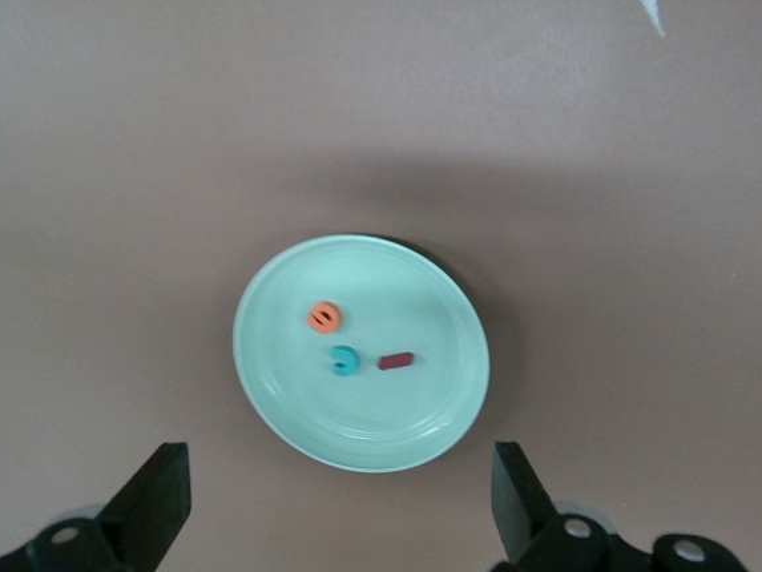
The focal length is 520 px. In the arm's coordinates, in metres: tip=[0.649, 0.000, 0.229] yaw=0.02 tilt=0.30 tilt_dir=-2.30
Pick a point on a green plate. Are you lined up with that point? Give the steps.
Green plate: pixel (375, 419)
Where the gripper would land: (420, 258)
Offset right in the image ~ -0.038 m
Offset up in the image ~ -0.145 m
Image right, in the arm's axes = (cos(yaw), sin(yaw)) = (cos(0.02), sin(0.02)) = (1.000, 0.020)
Image up, in the arm's axes = (-sin(yaw), cos(yaw)) = (-0.020, 1.000)
Move = offset right * image right + offset up * image up = -0.038 * (1.000, 0.020) + (-0.145) * (-0.020, 1.000) = (-0.035, -0.146) m
New position = tip + move = (0.649, 0.000) + (-0.035, -0.146) = (0.614, -0.146) m
Distance to move = sqrt((-0.035)**2 + (-0.146)**2) = 0.150 m
Lined up (within 0.02 m)? 0.150 >= 0.02, so no
